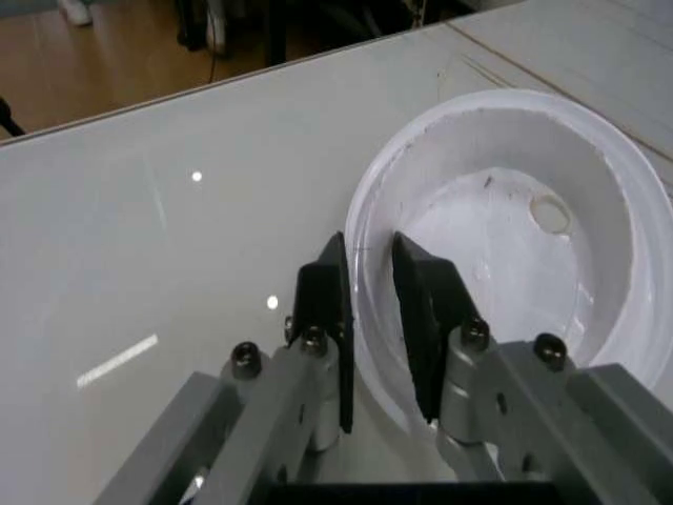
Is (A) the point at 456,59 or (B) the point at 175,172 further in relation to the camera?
(A) the point at 456,59

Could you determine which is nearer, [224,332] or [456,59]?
[224,332]

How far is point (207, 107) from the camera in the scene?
0.544 ft

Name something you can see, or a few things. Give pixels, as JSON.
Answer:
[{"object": "white disc", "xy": [505, 231]}]

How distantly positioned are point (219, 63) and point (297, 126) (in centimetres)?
172.5

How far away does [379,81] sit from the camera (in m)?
0.194

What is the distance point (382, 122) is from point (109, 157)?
12.6 centimetres

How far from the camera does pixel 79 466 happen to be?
0.279 feet

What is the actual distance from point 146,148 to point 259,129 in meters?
0.049

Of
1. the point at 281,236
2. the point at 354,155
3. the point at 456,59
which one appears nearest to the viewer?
the point at 281,236

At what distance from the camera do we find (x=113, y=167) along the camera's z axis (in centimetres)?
13.9

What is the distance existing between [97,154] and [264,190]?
0.238ft

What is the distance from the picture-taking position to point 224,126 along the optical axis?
6.29 inches

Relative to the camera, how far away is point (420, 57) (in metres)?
0.216

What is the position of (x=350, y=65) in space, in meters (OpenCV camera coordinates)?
(0.009, -0.085, 0.201)

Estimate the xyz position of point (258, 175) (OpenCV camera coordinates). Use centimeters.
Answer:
(-3.3, -2.6, 14.5)

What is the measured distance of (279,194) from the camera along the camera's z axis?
0.462ft

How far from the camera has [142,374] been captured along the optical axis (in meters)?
0.098
